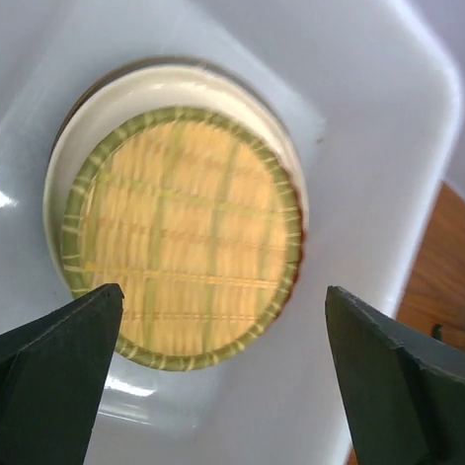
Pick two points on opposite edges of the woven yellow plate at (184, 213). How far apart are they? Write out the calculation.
Real size ≈ 17.5 cm
Edges: (106, 137), (259, 335)
Apparent size = √((259 - 106)² + (335 - 137)²) = 250 px
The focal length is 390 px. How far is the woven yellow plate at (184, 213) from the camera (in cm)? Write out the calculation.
Depth = focal length · real size / apparent size = 390 · 17.5 / 250 = 27.3 cm
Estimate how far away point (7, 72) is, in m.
0.244
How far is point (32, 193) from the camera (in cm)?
25.7
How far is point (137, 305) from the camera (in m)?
0.246
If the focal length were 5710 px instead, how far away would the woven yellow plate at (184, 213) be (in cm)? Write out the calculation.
Depth = focal length · real size / apparent size = 5710 · 17.5 / 250 = 399.7 cm
